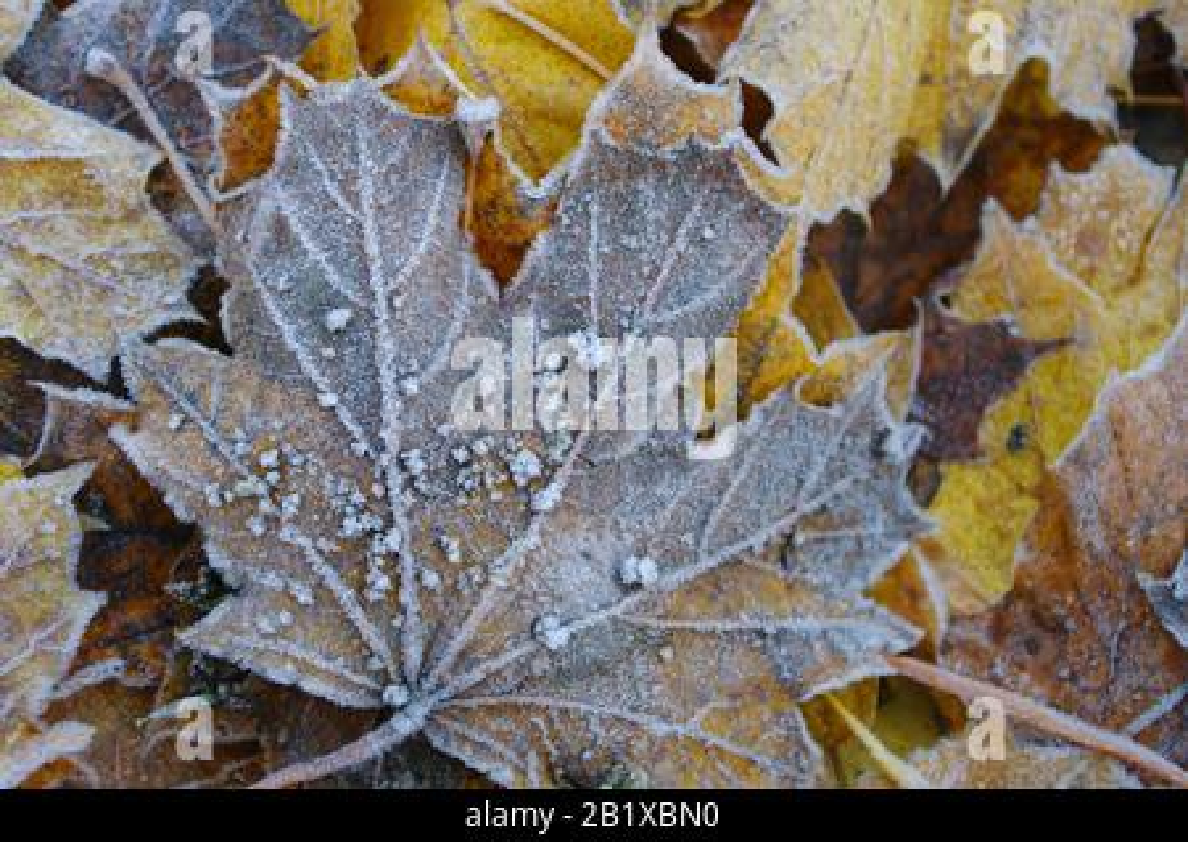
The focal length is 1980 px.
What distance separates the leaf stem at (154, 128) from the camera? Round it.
Approx. 31 cm

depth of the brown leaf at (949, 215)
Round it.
Approx. 35 cm

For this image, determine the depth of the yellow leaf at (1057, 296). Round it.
Approx. 33 cm

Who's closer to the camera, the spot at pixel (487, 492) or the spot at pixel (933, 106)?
The spot at pixel (487, 492)

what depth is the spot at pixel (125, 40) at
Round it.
Approx. 32 cm

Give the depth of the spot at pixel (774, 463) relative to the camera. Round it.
Approx. 30 cm

